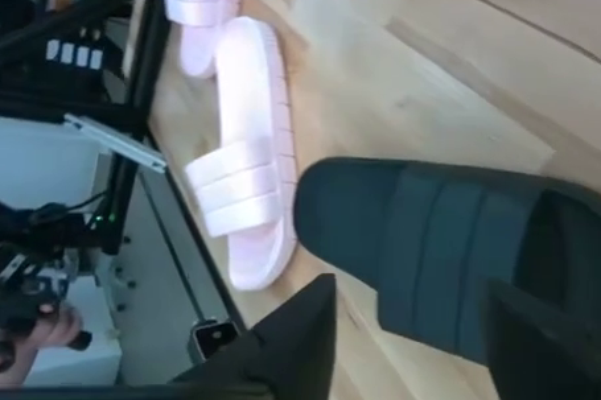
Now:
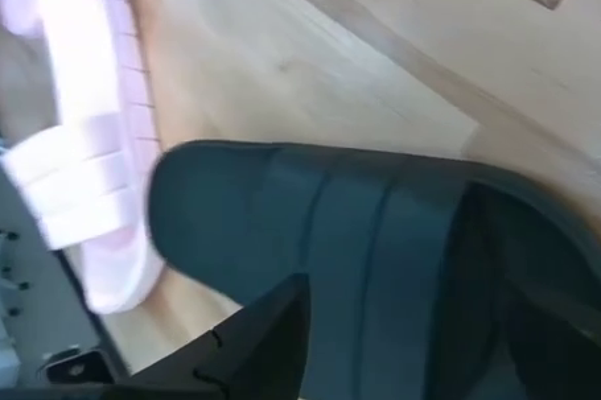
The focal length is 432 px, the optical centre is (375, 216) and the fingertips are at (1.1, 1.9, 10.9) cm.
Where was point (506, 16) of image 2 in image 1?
[577, 73]
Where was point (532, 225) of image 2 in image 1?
[592, 221]
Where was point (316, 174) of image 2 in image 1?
[434, 185]
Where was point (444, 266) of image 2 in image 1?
[521, 250]
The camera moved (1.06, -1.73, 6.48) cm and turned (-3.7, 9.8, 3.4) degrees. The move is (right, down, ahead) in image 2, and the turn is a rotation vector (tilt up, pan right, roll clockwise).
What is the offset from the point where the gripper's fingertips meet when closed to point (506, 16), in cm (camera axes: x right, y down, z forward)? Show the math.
In image 1: (577, 73)
Lens distortion: small
With the camera's turn undone = (577, 73) rotated by (3.7, -9.8, -3.4) degrees = (487, 42)
Shift in y = 42 - 16 = 26 px
Pixels from centre = 42 - 216 = -174 px
Depth = (focal length · move down - pixels from centre · move ahead) / shift = (432 · (-1.73) - (-174) · 6.48) / 26 = (-747.36 - (-1127.52)) / 26 = 380.16 / 26 = 14.6 cm
Right of the camera = (x - centre x) · depth / focal length = (506 - 375) · 14.6 / 432 = 4.4 cm
Down from the camera = (y - centre y) · depth / focal length = (16 - 216) · 14.6 / 432 = -6.8 cm
Offset = (right, down, depth) - fingertips = (4.4, -6.8, 14.6) - (1.1, 1.9, 10.9) = (3.3, -8.7, 3.7) cm
Would the fingertips close on that exact spot? no
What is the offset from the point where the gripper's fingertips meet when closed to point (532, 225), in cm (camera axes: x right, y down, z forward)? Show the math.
In image 1: (592, 221)
Lens distortion: small
With the camera's turn undone = (592, 221) rotated by (3.7, -9.8, -3.4) degrees = (506, 184)
Shift in y = 184 - 225 = -41 px
Pixels from centre = 184 - 216 = -32 px
Depth = (focal length · move down - pixels from centre · move ahead) / shift = (432 · (-1.73) - (-32) · 6.48) / (-41) = (-747.36 - (-207.36)) / (-41) = -540 / (-41) = 13.2 cm
Right of the camera = (x - centre x) · depth / focal length = (532 - 375) · 13.2 / 432 = 4.8 cm
Down from the camera = (y - centre y) · depth / focal length = (225 - 216) · 13.2 / 432 = 0.3 cm
Offset = (right, down, depth) - fingertips = (4.8, 0.3, 13.2) - (1.1, 1.9, 10.9) = (3.7, -1.6, 2.3) cm
Would the fingertips close on that exact spot? no
